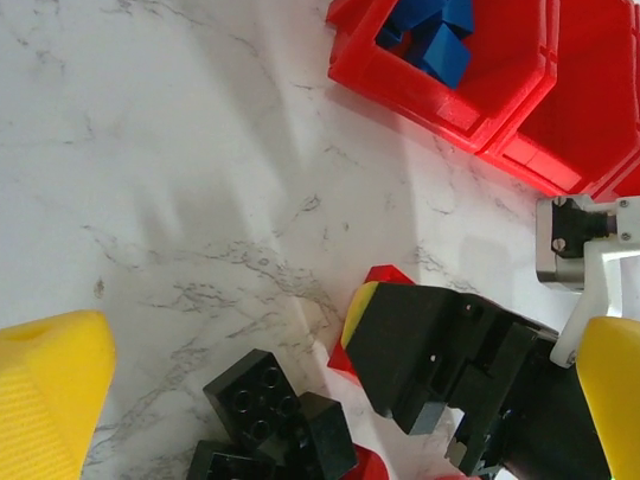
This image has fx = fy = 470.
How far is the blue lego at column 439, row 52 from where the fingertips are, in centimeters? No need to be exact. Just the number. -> 25
